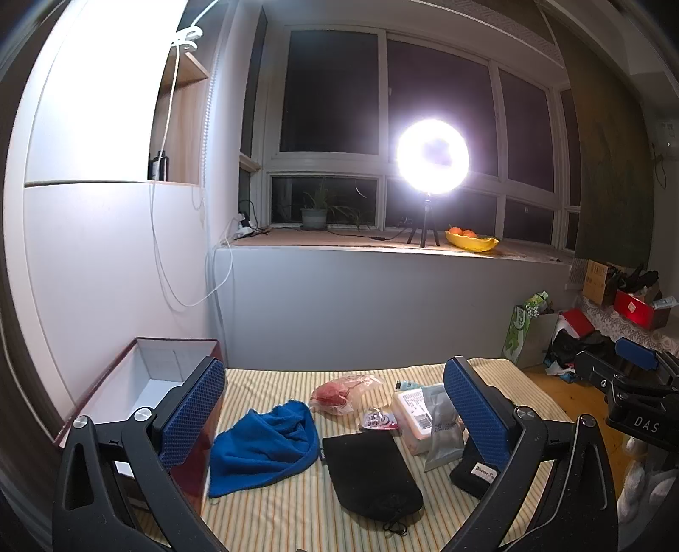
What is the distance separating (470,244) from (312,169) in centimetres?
96.3

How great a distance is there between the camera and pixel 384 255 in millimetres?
803

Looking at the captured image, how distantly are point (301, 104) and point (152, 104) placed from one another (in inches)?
46.65

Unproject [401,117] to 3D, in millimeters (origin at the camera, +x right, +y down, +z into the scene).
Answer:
(415, -1017, 1351)

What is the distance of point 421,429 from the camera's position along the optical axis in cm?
31.0

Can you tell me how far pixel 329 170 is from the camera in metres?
1.41

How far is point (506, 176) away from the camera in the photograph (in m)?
1.47

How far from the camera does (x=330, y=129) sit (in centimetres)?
135.3

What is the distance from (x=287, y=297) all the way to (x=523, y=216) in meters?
1.85

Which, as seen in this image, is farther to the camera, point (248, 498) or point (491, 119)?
point (491, 119)

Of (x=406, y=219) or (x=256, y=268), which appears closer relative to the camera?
(x=256, y=268)

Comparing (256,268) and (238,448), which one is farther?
(256,268)

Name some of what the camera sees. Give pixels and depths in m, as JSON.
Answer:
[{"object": "red box", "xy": [127, 408], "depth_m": 0.313}]

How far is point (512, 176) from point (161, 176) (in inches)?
81.17

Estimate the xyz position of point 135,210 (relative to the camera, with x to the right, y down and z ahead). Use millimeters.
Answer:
(-379, -137, 379)

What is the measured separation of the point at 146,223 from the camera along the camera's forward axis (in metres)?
0.42

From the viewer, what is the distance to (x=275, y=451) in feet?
0.95

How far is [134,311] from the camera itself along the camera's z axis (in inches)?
15.53
